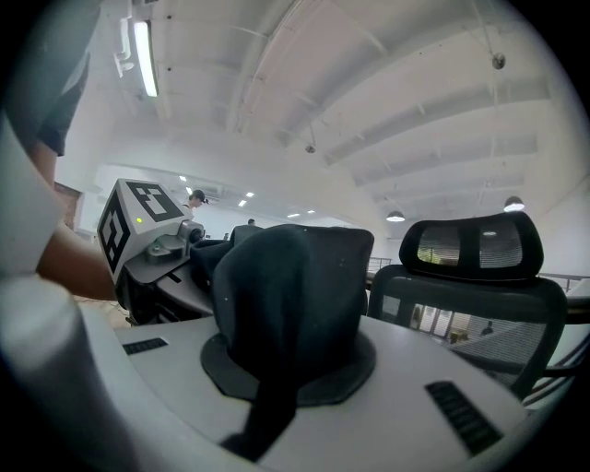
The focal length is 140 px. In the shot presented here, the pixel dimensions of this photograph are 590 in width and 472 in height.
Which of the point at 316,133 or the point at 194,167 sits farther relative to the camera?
the point at 316,133

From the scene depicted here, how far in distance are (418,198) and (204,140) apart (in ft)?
20.968

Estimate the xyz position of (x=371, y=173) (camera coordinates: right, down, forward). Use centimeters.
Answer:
(239.3, -186.1, 386.2)

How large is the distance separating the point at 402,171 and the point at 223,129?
473.6 cm

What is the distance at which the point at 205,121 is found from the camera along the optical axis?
224.1 centimetres

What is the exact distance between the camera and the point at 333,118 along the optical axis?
7.611 feet

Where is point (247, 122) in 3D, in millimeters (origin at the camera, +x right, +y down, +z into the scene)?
(-1002, -2312, 2366)

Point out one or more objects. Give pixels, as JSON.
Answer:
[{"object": "bag", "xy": [289, 303]}]

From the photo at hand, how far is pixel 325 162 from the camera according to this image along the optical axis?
3.917 metres

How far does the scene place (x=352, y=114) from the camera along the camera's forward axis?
2.161 meters

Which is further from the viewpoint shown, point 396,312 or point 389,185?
point 389,185

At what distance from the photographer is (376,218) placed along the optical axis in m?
5.488

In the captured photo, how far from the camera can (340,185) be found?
434.9 centimetres

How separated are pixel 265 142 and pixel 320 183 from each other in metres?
1.912

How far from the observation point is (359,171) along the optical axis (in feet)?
12.951

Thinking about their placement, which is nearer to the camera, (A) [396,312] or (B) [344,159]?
(A) [396,312]

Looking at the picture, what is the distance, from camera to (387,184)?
3.921 metres

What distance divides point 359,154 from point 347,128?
34.39 inches
